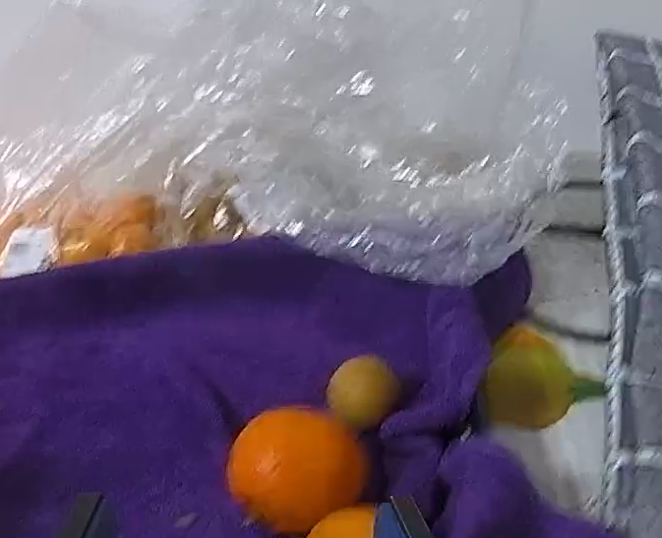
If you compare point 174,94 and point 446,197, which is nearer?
point 446,197

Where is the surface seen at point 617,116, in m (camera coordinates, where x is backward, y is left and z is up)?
(-0.302, -0.159, 0.087)

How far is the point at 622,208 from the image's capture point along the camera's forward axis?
277mm

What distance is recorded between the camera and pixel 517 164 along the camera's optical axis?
0.27 m

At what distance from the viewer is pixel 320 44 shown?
0.31 meters

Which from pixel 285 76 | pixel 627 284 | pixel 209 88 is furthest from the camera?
pixel 209 88

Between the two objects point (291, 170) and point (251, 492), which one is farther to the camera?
point (291, 170)

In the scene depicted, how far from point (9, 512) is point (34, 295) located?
0.483ft

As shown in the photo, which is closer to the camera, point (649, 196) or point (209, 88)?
point (649, 196)

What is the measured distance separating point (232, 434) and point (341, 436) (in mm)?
66

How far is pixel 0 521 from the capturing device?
0.664ft

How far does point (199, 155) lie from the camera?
376mm

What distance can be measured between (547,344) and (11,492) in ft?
0.80

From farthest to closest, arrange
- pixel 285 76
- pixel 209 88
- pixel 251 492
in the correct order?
pixel 209 88
pixel 285 76
pixel 251 492

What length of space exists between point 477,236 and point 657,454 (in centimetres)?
12.2

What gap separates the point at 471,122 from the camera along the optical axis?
0.28 meters

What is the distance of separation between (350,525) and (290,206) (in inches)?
7.47

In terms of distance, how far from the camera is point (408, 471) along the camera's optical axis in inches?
7.54

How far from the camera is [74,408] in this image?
260 millimetres

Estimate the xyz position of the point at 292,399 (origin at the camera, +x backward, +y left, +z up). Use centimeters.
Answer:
(-24.3, 1.5, -5.3)

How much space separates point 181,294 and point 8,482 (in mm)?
132

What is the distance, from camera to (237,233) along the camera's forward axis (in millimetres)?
339

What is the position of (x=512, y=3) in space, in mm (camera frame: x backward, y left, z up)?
(-238, -81, 116)
